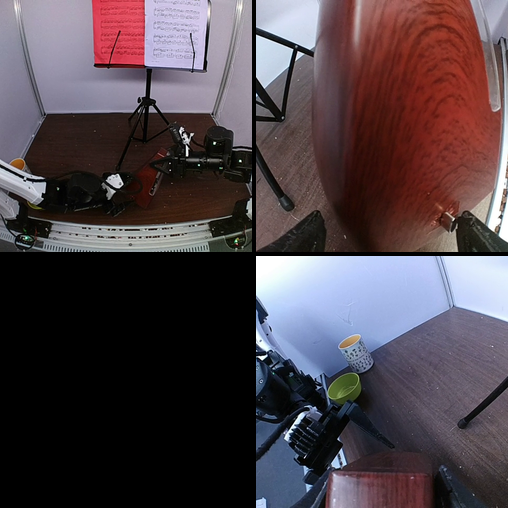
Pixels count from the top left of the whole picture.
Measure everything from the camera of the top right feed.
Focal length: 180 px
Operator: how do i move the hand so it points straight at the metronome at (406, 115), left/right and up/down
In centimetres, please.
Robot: Approximately 0.4 cm to the right and 6.9 cm up.
